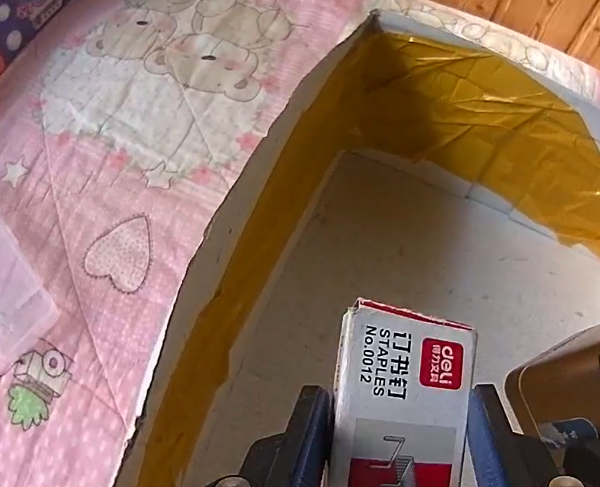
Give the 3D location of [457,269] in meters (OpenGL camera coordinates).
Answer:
(0.099, -0.016, -0.284)

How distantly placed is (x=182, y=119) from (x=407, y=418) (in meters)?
0.286

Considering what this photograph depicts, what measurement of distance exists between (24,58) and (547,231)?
46.9cm

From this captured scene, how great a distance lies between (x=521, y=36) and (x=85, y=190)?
16.73 inches

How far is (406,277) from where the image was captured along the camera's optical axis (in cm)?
27.9

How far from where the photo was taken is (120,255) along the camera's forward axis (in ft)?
0.914

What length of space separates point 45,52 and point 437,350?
428 millimetres

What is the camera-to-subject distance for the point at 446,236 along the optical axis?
294mm

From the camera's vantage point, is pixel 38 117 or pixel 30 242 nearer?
pixel 30 242

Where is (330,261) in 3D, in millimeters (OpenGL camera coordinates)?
(18, -10, -281)

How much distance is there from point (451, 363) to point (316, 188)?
19.4cm

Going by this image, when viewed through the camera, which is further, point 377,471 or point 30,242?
point 30,242

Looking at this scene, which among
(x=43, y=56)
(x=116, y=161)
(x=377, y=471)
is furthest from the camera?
(x=43, y=56)

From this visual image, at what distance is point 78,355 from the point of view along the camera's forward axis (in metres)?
0.249

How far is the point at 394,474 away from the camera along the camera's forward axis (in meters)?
0.099

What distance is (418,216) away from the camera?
0.984 feet

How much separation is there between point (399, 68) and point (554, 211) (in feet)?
0.453

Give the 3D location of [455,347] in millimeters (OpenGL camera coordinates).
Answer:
(38, -25, -108)

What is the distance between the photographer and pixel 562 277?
0.283 m

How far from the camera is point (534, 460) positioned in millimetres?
76

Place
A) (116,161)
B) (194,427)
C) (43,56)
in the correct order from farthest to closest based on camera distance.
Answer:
(43,56) → (116,161) → (194,427)

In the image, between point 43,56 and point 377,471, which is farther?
point 43,56

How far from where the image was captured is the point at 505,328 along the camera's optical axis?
0.266 m
